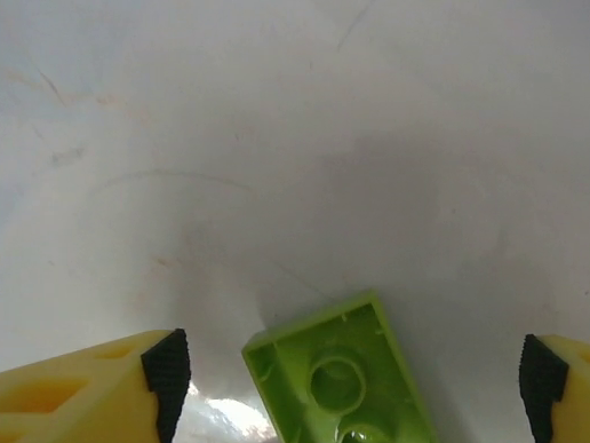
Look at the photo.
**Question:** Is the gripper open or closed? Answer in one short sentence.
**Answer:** The gripper is open.

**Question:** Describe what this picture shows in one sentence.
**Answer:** A green toy brick with its hollow side up lies on a scuffed, pale surface between two yellow gripper fingers with black tips.

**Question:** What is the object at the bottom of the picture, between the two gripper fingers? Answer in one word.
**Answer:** Brick

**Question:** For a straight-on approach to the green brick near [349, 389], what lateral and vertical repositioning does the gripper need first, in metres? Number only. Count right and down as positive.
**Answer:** -0.001, 0.012

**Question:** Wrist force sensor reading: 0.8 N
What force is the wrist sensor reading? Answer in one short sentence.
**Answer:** The wrist force sensor reads 0.8 N.

